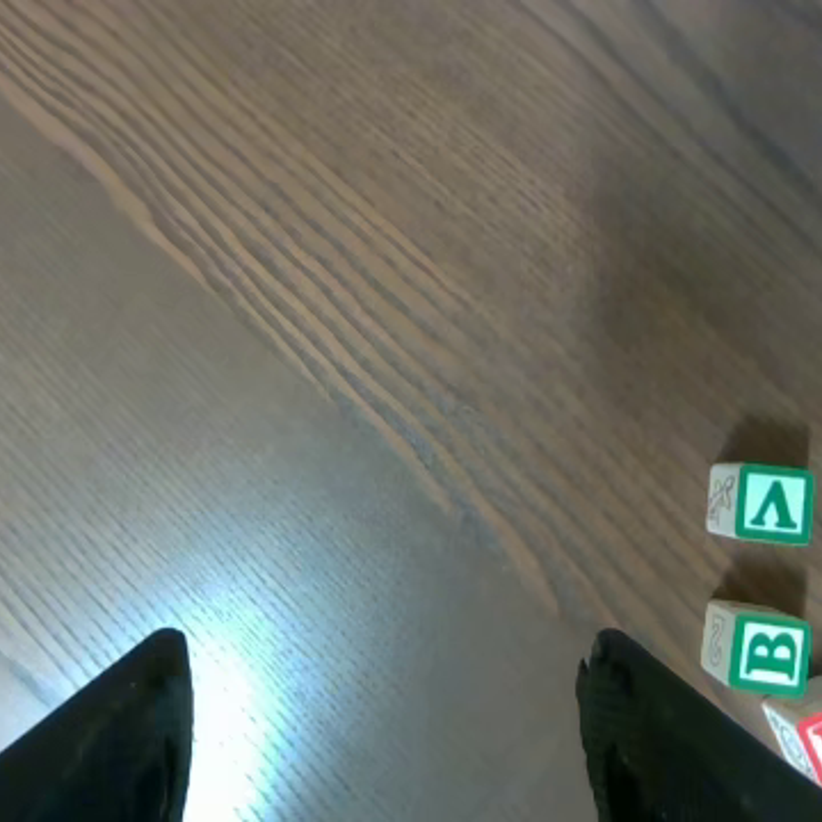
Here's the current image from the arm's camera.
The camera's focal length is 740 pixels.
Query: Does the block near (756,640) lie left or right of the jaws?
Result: right
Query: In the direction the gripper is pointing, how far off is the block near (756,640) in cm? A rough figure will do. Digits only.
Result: 15
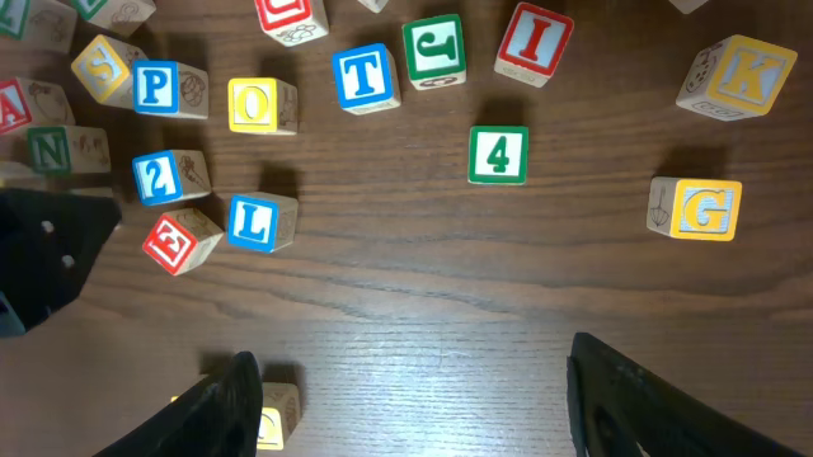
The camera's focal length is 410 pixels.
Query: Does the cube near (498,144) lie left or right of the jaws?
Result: right
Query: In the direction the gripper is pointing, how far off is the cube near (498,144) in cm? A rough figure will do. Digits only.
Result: 14
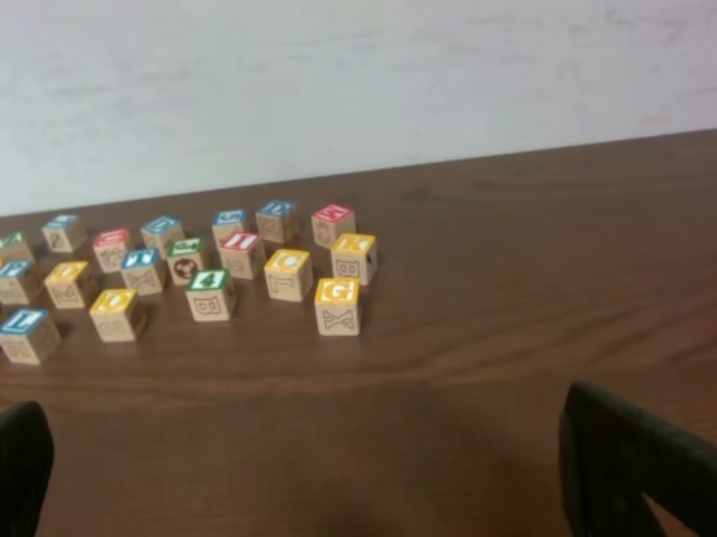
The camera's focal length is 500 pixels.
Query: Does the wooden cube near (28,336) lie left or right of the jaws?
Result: left
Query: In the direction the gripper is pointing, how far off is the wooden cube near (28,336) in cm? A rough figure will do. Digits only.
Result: 24
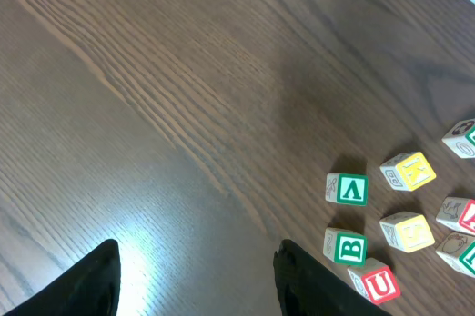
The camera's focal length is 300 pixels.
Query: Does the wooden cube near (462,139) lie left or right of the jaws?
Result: right
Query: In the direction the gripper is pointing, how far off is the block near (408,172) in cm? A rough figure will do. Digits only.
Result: 18
